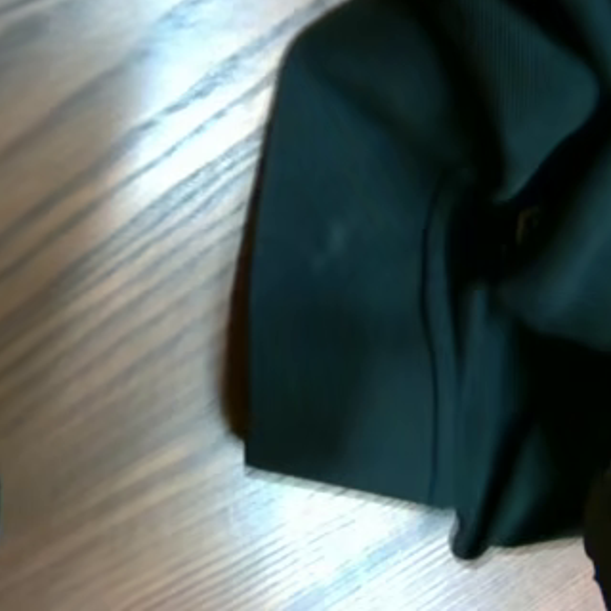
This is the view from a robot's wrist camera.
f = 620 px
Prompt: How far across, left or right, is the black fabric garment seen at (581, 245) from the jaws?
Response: right: 0.075 m

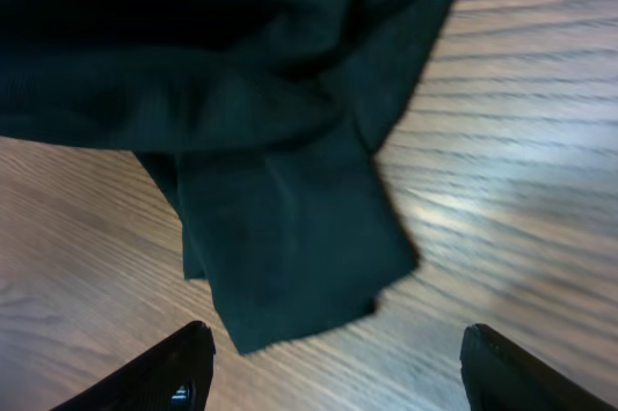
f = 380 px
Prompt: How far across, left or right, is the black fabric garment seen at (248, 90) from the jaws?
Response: left: 0.041 m

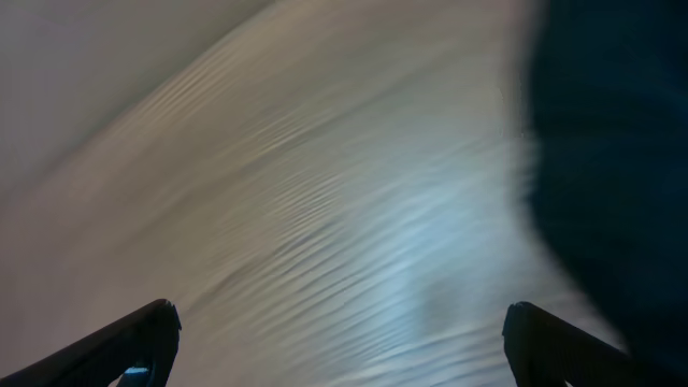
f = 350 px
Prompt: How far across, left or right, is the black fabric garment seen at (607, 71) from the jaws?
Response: right: 0.194 m

